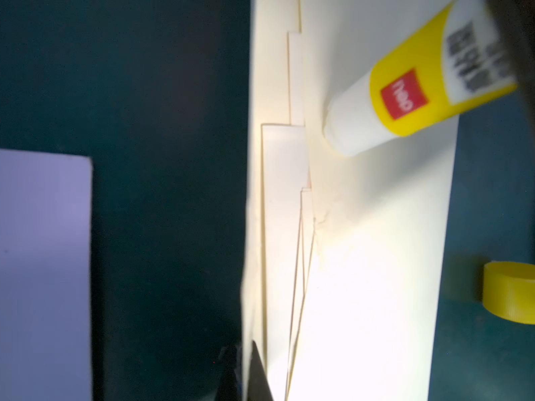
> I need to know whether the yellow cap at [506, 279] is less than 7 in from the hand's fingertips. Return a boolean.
True
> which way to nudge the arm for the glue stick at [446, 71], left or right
Right.
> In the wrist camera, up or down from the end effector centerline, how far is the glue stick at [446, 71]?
Up 3.6 in.
